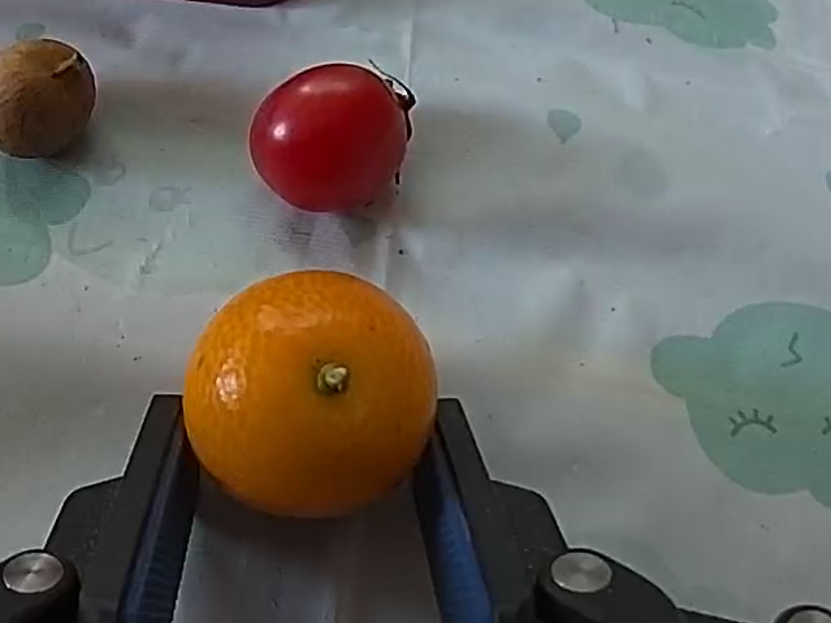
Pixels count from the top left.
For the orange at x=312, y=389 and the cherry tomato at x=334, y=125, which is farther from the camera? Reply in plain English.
I think the cherry tomato.
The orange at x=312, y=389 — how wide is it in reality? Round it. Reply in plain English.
About 3 cm.
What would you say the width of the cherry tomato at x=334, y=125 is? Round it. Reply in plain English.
I'd put it at 3 cm.
